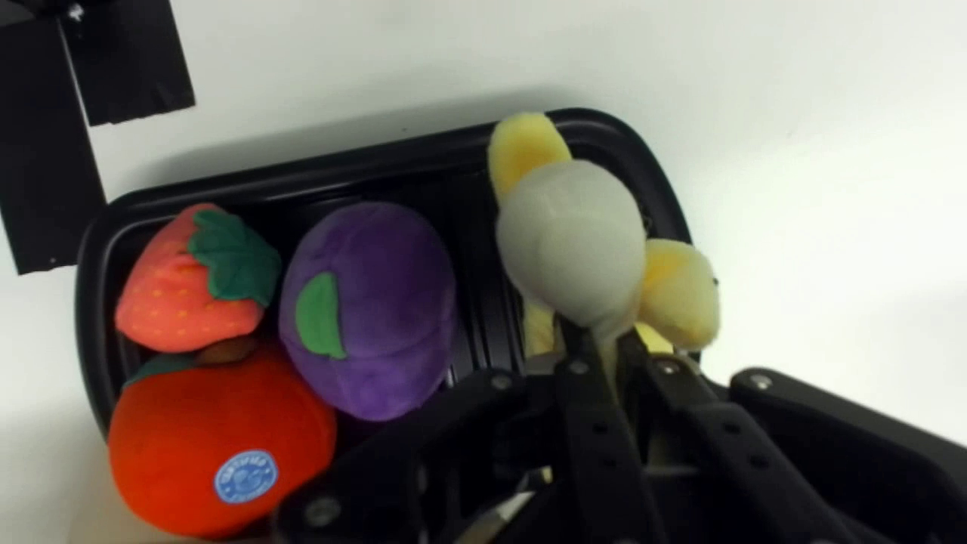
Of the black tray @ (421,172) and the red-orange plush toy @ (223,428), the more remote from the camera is the black tray.
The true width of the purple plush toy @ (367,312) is 61 mm.
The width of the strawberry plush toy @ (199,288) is 47 mm.
